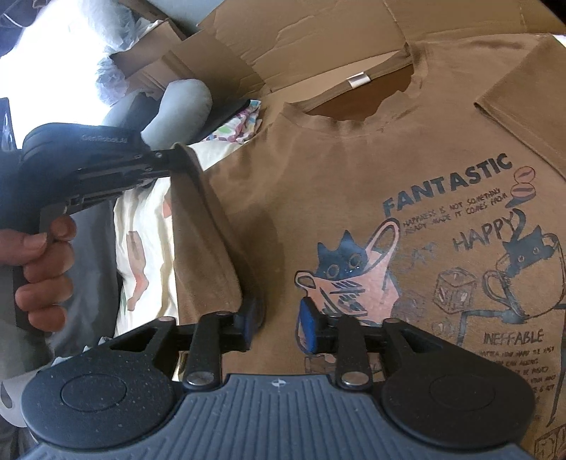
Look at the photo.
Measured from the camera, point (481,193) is 14.8 cm away.
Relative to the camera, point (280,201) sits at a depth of 27.0 cm.
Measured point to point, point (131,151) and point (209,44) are 40.9 cm apart.
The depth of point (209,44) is 38.9 cm.
